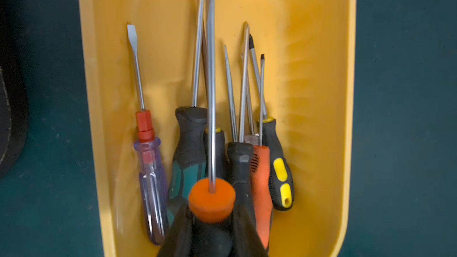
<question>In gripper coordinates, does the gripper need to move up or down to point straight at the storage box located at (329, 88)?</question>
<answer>up</answer>
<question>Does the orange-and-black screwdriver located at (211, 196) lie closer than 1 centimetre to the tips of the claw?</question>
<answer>no</answer>
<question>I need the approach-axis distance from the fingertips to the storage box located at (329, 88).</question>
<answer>about 0.069 metres</answer>
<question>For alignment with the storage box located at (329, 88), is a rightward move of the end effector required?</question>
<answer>yes</answer>
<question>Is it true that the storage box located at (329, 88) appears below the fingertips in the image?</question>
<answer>no</answer>
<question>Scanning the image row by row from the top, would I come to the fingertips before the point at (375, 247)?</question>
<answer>yes</answer>
